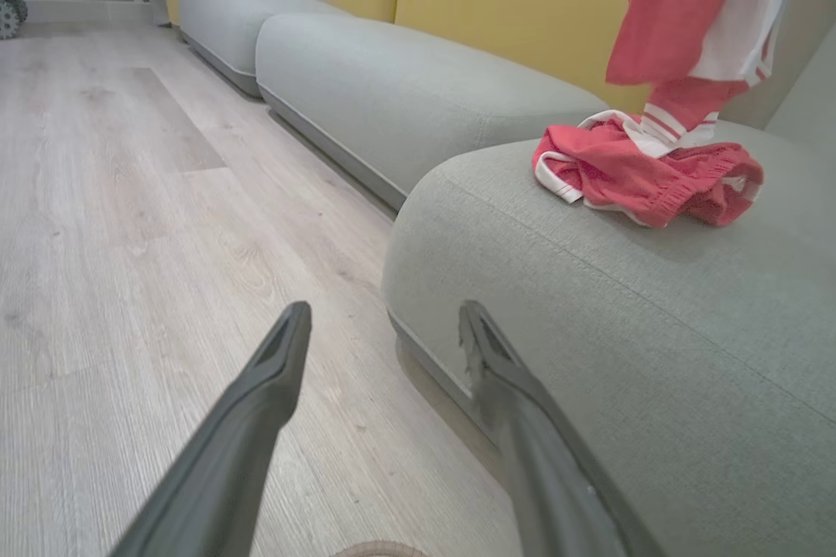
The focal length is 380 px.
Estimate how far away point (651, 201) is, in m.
0.33
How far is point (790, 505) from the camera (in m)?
0.26
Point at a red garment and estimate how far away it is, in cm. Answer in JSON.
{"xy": [702, 180], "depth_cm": 33.1}
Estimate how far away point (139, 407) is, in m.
0.53
